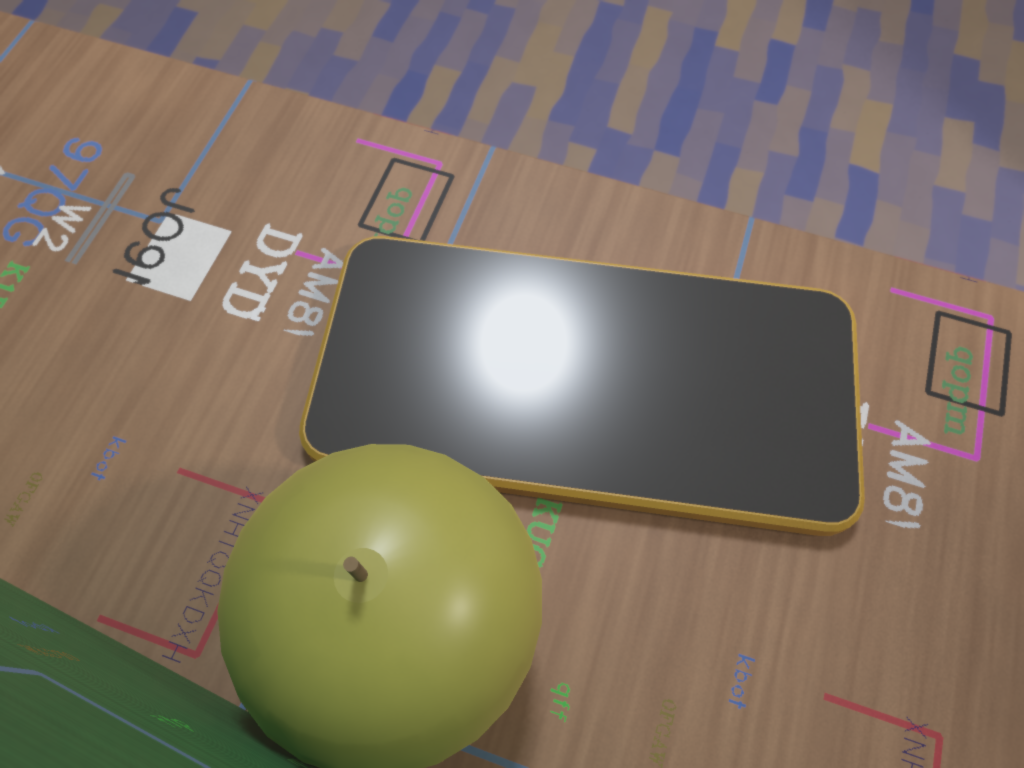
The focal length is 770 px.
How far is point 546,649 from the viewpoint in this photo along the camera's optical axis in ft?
0.640

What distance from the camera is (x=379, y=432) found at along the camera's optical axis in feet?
0.688

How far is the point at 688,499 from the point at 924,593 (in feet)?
0.215

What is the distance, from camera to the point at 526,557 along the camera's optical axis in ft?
0.523

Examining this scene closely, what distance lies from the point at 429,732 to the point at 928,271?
0.661ft

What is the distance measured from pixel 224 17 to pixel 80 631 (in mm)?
1609

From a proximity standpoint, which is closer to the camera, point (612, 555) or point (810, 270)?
point (612, 555)

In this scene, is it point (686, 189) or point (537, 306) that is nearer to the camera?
point (537, 306)

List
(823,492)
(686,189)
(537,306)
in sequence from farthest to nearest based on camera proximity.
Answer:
(686,189) > (537,306) > (823,492)

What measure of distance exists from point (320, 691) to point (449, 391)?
9.5cm

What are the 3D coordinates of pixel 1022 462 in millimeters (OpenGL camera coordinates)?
(142, -22, -216)

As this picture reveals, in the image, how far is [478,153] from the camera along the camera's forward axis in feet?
0.850

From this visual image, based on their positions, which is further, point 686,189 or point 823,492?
point 686,189

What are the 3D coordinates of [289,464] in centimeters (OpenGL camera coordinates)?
(-6.2, -2.2, -21.4)

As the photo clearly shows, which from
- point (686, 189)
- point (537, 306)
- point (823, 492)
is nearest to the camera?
point (823, 492)

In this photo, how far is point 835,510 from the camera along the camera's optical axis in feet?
0.661

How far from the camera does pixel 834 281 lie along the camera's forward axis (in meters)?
0.240

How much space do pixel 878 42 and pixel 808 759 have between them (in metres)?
1.638

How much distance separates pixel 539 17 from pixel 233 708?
1.559 m

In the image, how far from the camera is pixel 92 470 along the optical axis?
213 millimetres

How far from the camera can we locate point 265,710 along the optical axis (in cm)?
14.3

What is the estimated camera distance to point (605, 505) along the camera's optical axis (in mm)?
207

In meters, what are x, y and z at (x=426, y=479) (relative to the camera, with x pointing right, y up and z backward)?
(-0.017, -0.019, -0.154)
